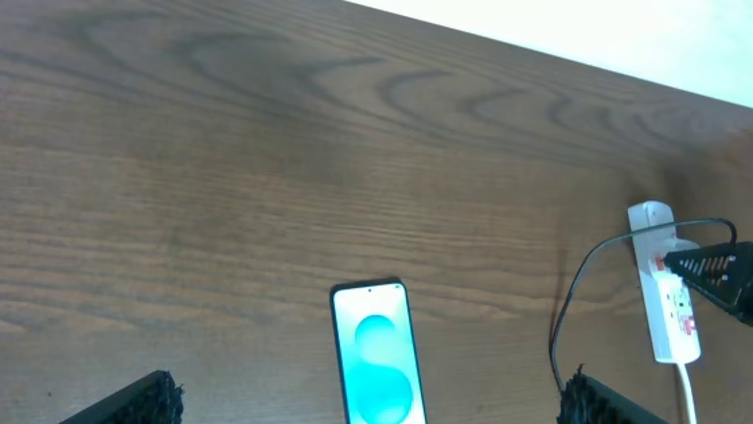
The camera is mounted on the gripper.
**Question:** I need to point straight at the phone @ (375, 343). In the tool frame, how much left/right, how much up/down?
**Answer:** right 0.1 centimeters; down 18.8 centimeters

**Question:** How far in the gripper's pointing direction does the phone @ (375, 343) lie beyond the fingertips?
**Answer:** 25.0 centimeters

